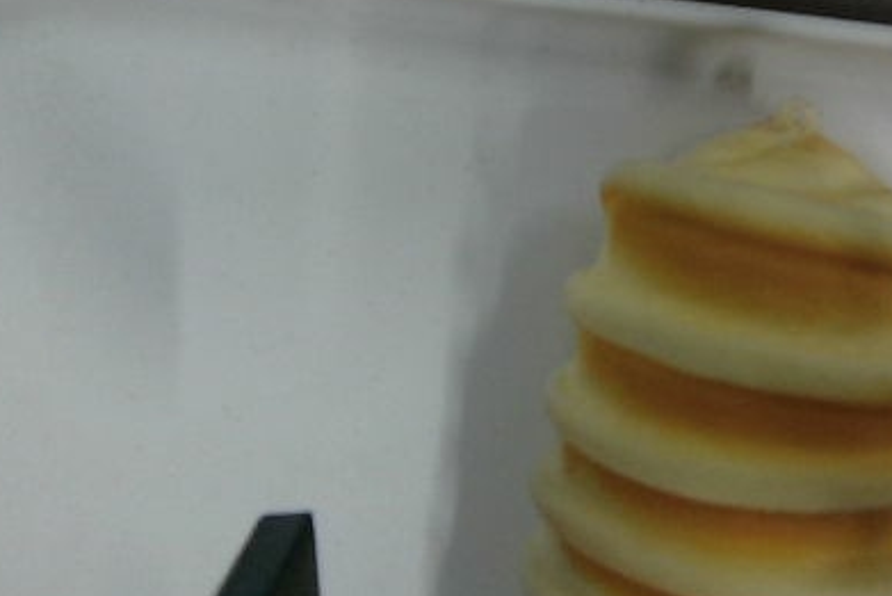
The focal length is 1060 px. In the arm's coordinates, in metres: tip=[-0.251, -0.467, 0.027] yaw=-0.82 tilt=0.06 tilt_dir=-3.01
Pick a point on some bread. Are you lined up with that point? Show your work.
Bread: pixel (765, 421)
Spot straight below the gripper: (632, 530)
Gap right in the picture ≈ 0.018 m
Gap up in the picture ≈ 0.023 m
Picture right, in the arm's axes = (cos(yaw), sin(yaw)) = (cos(-0.82), sin(-0.82)) = (0.682, -0.731)
Picture up, in the arm's axes = (-sin(yaw), cos(yaw)) = (0.731, 0.682)
Move = gap right × picture right + gap up × picture up = 0.018 × (0.682, -0.731) + 0.023 × (0.731, 0.682) = (0.029, 0.003) m
New position = tip + move = (-0.251, -0.467) + (0.029, 0.003) = (-0.222, -0.464) m
Length of the move = √(0.029² + 0.003²) = 0.029 m
Lined up (within 0.02 m)? 0.029 ≥ 0.02, so no
